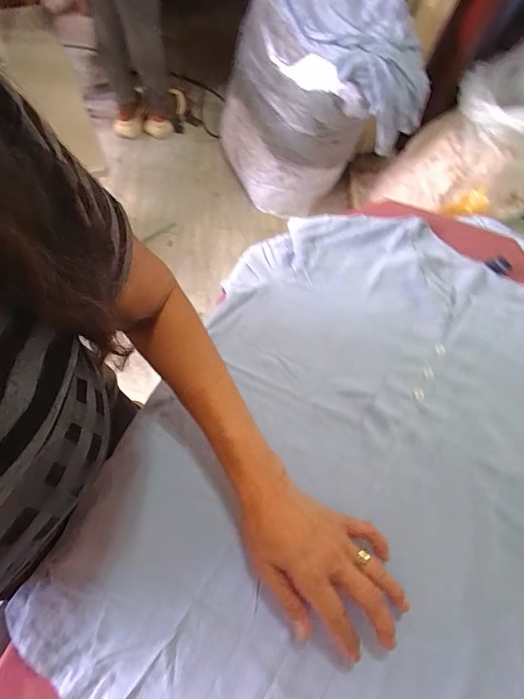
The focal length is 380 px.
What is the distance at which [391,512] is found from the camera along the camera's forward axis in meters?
0.396

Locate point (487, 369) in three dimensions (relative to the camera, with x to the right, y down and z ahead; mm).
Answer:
(261, 24, 464)

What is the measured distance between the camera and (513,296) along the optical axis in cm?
51.1

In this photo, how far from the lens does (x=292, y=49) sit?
1173 mm

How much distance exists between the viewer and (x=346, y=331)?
1.588 feet

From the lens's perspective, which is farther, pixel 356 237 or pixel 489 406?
pixel 356 237

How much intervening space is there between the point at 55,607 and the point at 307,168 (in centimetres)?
148.9

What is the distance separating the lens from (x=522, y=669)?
0.341 m

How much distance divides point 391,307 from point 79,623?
474 mm

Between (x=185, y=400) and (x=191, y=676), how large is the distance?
0.784ft

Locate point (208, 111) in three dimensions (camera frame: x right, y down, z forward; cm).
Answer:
(-24.7, -106.6, 173.4)

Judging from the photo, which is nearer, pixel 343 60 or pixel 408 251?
pixel 408 251

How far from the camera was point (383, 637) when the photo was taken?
316 mm

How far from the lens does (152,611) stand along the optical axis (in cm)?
34.6

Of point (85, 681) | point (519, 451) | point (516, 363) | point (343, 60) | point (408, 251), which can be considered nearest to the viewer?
point (85, 681)

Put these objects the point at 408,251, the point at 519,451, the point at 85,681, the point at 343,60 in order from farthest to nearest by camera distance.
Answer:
the point at 343,60
the point at 408,251
the point at 519,451
the point at 85,681

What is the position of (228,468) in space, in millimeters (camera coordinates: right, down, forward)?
(-30, 106, 341)

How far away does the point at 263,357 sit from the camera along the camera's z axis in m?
0.463

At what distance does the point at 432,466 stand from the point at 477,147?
1267mm

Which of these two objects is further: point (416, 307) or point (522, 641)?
point (416, 307)

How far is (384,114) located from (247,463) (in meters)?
1.279

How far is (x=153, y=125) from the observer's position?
1663 mm

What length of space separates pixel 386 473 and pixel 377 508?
37 mm
